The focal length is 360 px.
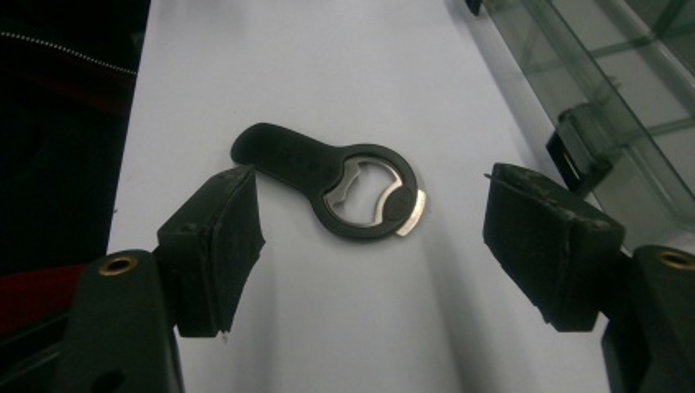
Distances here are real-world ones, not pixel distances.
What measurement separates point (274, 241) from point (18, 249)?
14.8cm

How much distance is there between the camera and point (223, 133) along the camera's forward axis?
0.641 ft

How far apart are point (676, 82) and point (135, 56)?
0.381 meters

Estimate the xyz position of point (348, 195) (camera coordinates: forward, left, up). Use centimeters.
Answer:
(16.1, -0.1, 0.0)

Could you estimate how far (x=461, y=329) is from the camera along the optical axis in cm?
12.7

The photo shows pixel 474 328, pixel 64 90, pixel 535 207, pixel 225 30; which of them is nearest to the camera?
pixel 535 207

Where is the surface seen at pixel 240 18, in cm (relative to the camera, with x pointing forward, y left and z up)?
(24.3, 7.3, 12.2)

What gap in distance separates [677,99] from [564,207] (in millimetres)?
132

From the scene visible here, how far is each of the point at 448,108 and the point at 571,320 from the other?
12.1 cm

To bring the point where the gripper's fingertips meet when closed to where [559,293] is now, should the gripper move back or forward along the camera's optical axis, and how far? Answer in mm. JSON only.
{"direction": "back", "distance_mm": 39}

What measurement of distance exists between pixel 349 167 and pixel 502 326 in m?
0.087

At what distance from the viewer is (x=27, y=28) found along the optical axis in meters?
0.281

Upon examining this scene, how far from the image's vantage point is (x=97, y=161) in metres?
0.254

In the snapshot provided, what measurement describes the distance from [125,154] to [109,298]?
171mm

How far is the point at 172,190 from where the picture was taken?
184 mm

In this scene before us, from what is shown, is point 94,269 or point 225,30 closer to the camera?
point 94,269

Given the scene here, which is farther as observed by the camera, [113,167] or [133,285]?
[113,167]

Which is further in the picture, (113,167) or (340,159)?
(113,167)

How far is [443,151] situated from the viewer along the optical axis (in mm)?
163

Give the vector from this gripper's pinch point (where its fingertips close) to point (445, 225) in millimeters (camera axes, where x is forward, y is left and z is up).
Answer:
(34, -32, -5)

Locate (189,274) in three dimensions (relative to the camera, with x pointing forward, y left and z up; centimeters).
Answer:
(6.9, 3.1, -1.5)

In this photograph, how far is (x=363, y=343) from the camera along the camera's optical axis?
13.2cm

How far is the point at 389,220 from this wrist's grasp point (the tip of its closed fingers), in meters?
0.035

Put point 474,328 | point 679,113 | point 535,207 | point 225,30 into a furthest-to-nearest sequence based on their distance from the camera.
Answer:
point 225,30 > point 679,113 > point 474,328 > point 535,207

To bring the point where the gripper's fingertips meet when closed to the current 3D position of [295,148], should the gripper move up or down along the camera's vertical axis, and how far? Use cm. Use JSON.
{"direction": "up", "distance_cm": 2.9}

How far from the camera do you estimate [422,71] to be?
0.188 meters

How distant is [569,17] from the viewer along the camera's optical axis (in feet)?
0.604
